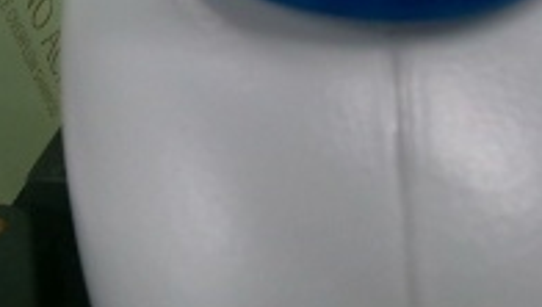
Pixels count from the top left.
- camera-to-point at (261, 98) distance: 0.062 metres.
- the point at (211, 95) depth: 0.063 metres.
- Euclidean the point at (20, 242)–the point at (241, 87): 0.036 metres.
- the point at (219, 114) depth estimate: 0.062 metres.
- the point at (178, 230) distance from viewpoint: 0.062 metres.
